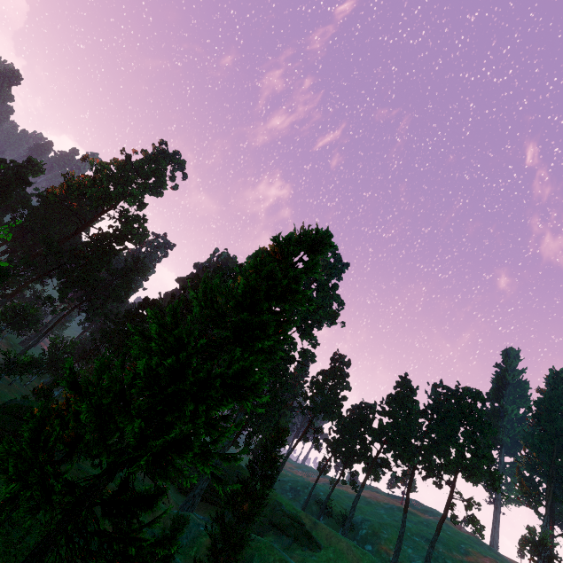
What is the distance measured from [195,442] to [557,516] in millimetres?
105784

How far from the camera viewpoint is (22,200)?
62.0 m

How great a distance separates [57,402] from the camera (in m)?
20.3

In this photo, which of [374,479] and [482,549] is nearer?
[374,479]

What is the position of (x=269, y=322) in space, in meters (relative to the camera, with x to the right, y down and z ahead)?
(-0.50, 1.79, 12.39)

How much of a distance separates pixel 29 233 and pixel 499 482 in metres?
107

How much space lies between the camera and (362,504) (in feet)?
235

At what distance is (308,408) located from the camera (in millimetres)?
60571

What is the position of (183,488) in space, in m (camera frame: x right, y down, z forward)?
(-16.63, 35.42, 48.42)

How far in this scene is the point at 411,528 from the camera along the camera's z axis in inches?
2487

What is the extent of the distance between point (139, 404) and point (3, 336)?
64624mm

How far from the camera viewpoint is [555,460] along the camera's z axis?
66.2 metres

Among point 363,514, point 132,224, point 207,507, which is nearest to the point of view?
point 207,507

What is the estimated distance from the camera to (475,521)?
4876 centimetres

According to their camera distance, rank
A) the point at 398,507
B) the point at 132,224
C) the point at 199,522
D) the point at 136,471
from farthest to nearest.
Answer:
the point at 398,507 > the point at 132,224 > the point at 199,522 > the point at 136,471

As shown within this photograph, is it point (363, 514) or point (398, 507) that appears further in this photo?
point (398, 507)

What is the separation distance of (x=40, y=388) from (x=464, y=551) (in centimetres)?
8341

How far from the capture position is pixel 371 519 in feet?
202

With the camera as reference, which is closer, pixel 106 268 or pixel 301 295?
pixel 301 295

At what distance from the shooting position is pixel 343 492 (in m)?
76.9

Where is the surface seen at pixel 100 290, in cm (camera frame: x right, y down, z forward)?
(-3769, 190, 5918)

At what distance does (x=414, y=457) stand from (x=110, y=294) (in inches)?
2622

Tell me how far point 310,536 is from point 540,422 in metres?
66.4
